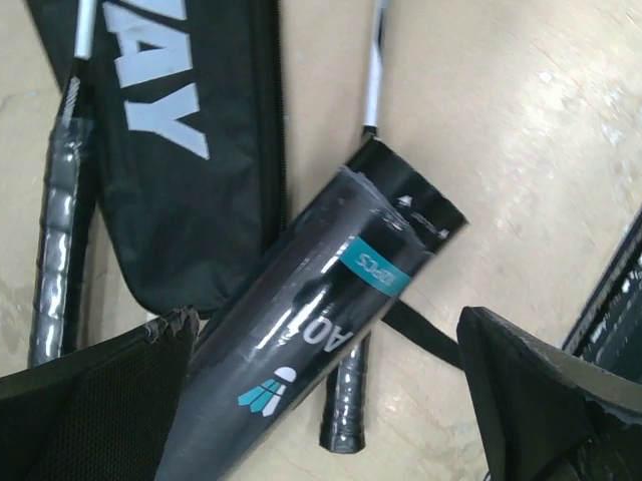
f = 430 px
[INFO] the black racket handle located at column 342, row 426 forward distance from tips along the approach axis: 14 mm.
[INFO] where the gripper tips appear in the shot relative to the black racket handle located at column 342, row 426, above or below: Above.
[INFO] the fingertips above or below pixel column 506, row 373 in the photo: Above.
